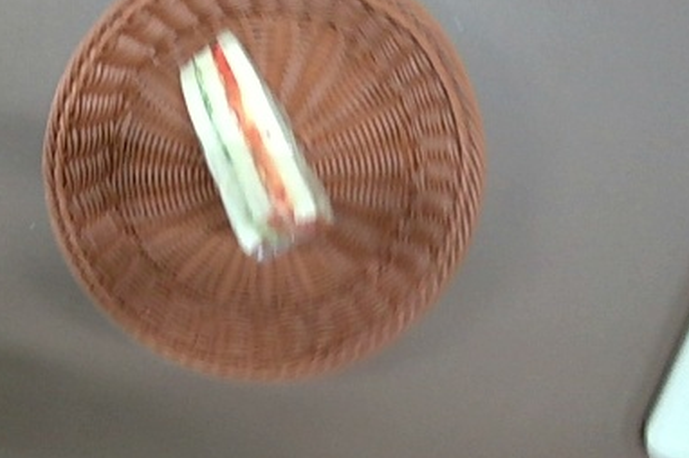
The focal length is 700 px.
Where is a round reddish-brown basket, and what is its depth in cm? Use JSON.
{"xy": [368, 76], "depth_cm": 48.0}
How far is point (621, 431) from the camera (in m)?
0.59
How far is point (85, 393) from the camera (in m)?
0.59
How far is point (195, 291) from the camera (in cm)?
53.9
